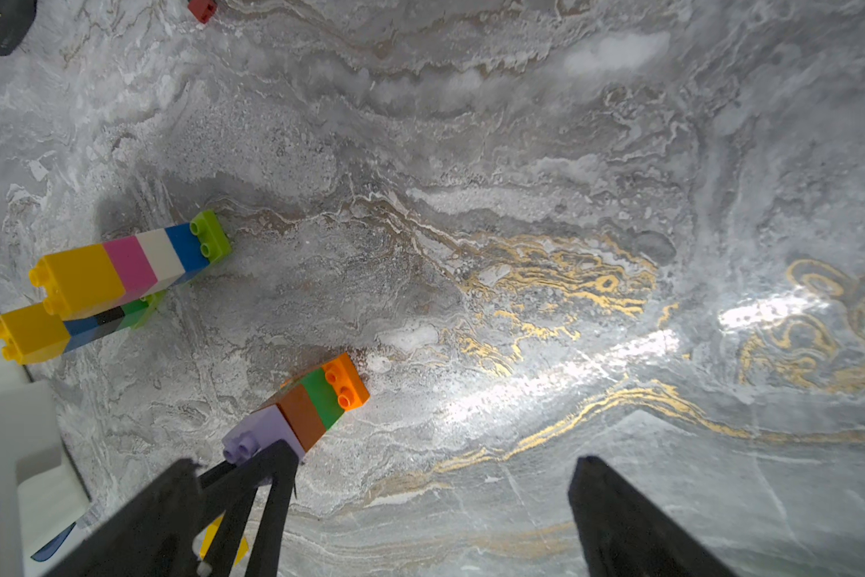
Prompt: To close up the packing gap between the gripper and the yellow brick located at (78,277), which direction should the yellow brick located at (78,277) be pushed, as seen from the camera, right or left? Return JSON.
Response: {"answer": "right"}

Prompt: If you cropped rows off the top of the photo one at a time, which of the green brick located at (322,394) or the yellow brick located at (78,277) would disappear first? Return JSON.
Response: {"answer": "the yellow brick"}

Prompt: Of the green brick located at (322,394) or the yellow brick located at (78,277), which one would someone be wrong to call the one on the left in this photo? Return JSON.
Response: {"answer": "the green brick"}

